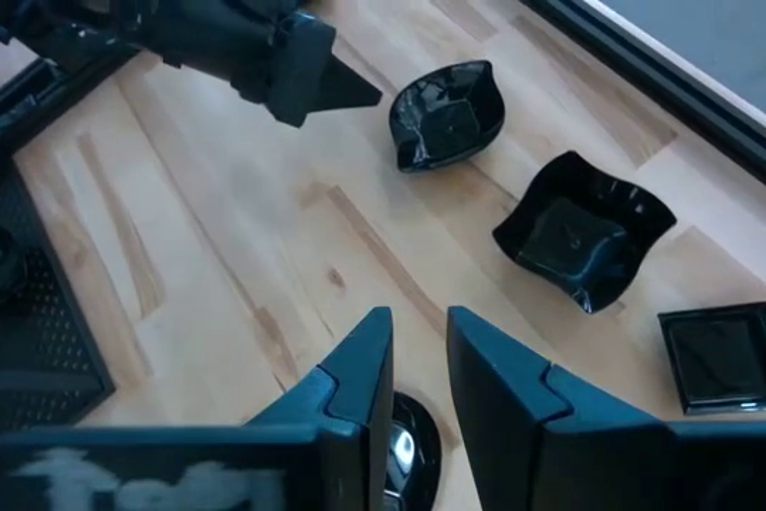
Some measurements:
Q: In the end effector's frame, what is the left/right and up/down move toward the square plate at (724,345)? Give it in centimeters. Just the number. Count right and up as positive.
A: [+19.9, -9.8]
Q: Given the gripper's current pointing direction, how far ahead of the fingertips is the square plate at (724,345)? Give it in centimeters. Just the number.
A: 15.0
